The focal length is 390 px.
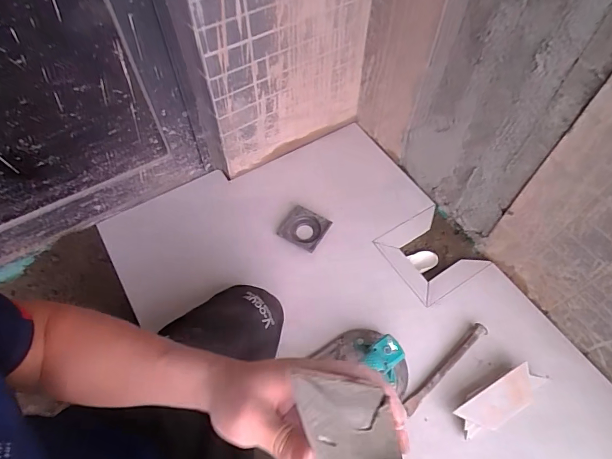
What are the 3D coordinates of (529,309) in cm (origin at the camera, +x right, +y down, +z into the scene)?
(47.5, 16.9, 82.9)

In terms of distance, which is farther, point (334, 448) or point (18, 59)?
point (18, 59)

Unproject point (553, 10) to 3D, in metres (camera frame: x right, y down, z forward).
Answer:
(0.346, -0.306, 0.546)

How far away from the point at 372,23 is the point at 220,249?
0.596 meters

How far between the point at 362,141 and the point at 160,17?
0.594 meters

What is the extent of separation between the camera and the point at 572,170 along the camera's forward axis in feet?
2.087

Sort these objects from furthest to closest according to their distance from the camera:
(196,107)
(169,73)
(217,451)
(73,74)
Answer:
(196,107)
(169,73)
(73,74)
(217,451)

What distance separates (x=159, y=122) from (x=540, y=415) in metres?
0.937

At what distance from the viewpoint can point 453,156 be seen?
863mm

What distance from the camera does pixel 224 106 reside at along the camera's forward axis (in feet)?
2.645

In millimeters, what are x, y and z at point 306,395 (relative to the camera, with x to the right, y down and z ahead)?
(0, 99, 234)

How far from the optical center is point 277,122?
37.04 inches

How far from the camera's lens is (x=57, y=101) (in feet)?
2.264

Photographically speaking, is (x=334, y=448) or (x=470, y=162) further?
(x=470, y=162)

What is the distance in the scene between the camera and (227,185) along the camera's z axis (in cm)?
97.8

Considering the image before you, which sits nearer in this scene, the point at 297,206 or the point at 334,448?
the point at 334,448

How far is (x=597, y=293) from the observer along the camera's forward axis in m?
0.703

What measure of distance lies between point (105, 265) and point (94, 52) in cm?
45.4

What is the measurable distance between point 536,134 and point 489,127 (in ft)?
0.294

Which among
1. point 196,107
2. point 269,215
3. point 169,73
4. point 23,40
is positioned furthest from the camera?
point 269,215

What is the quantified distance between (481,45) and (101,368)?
73.4 cm

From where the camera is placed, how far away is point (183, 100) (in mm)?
810

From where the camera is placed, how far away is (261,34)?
71.8cm
